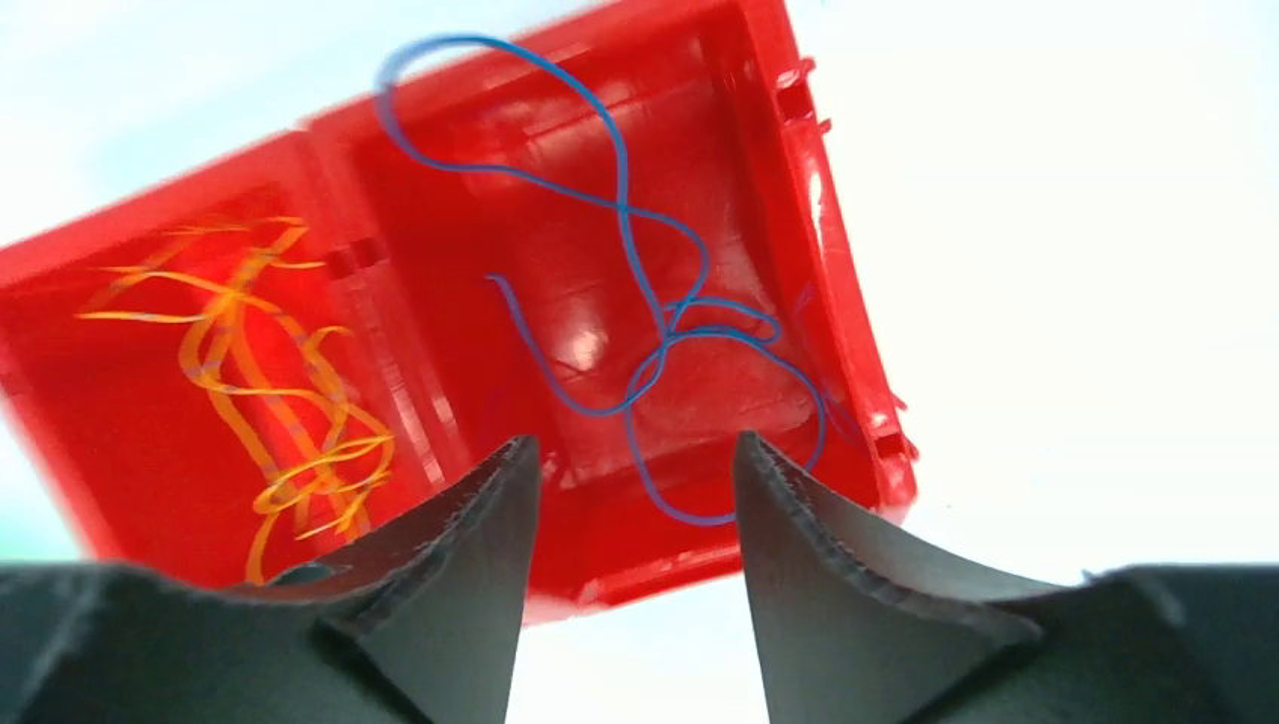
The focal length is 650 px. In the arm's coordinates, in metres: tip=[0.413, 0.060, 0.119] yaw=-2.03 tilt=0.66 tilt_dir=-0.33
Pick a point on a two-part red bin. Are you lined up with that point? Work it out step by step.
Two-part red bin: at (694, 68)
Spot straight below the gripper: (665, 355)
Gap right in the image ≈ 0.010 m
Gap up in the image ≈ 0.100 m
Image right, in the arm's axes = (cos(yaw), sin(yaw)) = (cos(-2.03), sin(-2.03)) = (-0.443, -0.896)
Image up, in the arm's axes = (-sin(yaw), cos(yaw)) = (0.896, -0.443)
Move = gap right * image right + gap up * image up = 0.010 * (-0.443, -0.896) + 0.100 * (0.896, -0.443) = (0.085, -0.053) m
New position = tip + move = (0.413, 0.060) + (0.085, -0.053) = (0.498, 0.007) m
Distance to move = sqrt(0.085^2 + (-0.053)^2) = 0.100 m
Lined up (within 0.02 m)? 0.100 >= 0.02, so no
